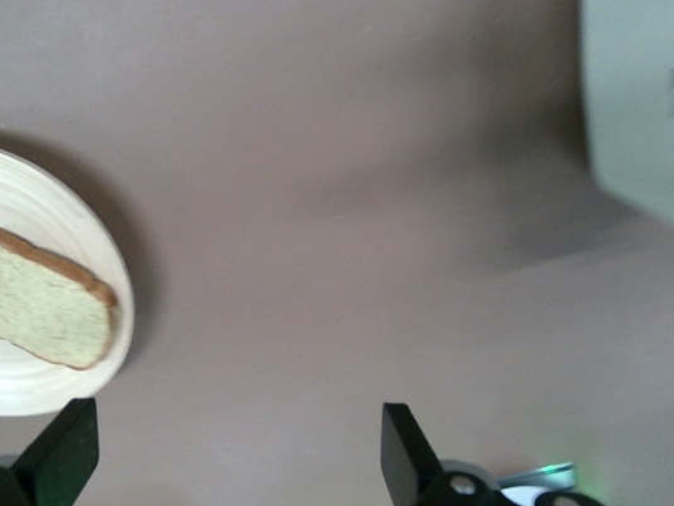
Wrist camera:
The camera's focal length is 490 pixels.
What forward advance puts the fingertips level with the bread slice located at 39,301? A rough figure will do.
around 29 cm

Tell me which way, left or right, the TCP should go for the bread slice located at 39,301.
left

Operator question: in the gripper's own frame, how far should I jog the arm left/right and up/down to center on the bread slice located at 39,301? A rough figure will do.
left 21 cm / down 4 cm

